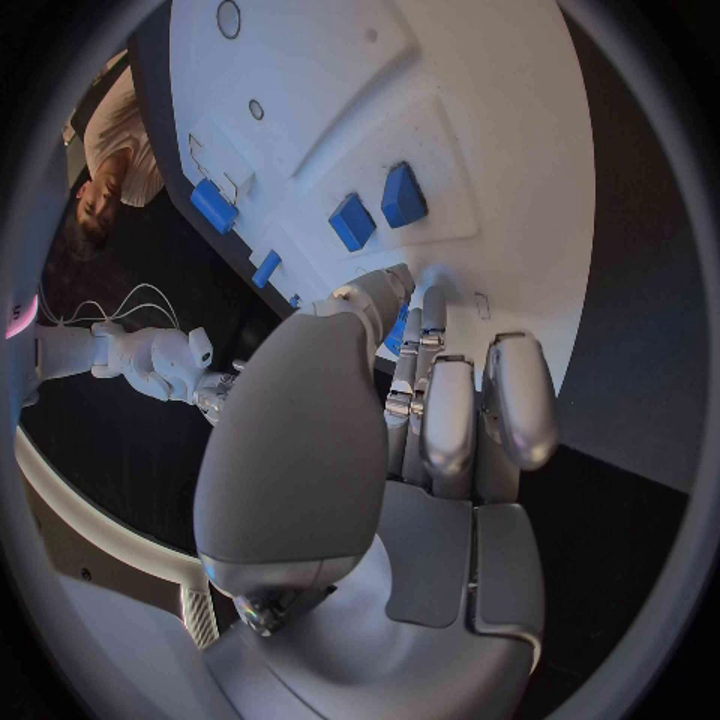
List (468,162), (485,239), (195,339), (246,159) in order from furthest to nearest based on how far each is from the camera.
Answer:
(195,339)
(246,159)
(485,239)
(468,162)

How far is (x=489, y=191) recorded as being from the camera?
0.210ft

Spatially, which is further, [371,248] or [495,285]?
[371,248]

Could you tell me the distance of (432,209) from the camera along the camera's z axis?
80 millimetres

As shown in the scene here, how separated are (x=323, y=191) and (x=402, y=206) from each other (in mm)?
62

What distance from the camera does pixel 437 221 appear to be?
0.084 metres

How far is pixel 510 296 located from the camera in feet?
0.311

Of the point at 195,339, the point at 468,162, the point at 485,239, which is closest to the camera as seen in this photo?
the point at 468,162

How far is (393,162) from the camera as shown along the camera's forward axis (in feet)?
0.238

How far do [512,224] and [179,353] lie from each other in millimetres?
406

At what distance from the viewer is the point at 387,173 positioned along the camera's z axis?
3.08 inches

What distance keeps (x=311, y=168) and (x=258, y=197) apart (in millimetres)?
90

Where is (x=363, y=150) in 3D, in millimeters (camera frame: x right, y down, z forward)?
(1, -77, 75)

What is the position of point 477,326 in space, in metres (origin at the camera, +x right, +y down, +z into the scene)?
(0.082, -0.019, 0.130)

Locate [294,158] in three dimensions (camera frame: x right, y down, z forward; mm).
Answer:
(-41, -97, 96)

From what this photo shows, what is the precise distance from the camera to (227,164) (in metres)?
0.118

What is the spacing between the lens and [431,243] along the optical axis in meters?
0.104

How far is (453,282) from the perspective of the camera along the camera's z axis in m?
0.115

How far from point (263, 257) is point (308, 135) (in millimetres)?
200

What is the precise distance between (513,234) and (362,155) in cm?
7.6

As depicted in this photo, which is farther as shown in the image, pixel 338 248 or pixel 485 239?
pixel 338 248

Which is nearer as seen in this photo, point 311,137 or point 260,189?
point 311,137

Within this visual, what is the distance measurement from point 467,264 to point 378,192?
0.057 meters
